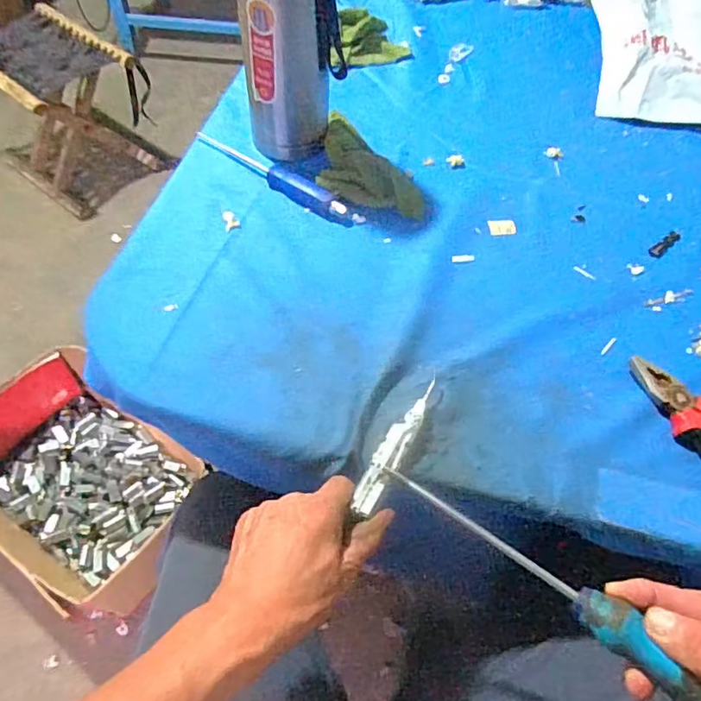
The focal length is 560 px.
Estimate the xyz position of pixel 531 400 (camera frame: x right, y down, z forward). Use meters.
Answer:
(0.141, 0.039, 0.437)

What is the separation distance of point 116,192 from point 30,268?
1.098ft

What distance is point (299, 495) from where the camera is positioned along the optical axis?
37.1 cm

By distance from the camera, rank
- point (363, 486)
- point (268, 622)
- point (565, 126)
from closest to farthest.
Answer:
point (268, 622) < point (363, 486) < point (565, 126)

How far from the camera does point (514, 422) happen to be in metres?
0.425

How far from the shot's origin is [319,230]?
52.9 centimetres

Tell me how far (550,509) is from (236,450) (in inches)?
9.14

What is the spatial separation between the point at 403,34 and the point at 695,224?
41.9 centimetres

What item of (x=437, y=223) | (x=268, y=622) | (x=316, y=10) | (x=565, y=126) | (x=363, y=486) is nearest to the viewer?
(x=268, y=622)

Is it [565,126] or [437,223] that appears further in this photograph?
[565,126]

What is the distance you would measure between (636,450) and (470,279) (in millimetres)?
194

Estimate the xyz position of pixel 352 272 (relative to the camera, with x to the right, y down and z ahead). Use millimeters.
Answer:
(2, -69, 498)

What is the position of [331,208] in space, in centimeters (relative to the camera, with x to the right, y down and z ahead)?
(-1.8, -13.3, 52.6)

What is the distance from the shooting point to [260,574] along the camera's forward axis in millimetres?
332

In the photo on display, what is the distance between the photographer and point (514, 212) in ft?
1.820

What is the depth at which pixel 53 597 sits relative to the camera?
789 mm

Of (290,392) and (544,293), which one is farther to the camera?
(544,293)

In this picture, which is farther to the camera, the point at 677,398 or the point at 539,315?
the point at 539,315

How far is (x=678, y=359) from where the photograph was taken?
46.5cm

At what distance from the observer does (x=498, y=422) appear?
0.424m

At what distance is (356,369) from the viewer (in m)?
0.448

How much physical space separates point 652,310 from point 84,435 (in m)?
0.943

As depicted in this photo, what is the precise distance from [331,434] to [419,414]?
6.8 centimetres
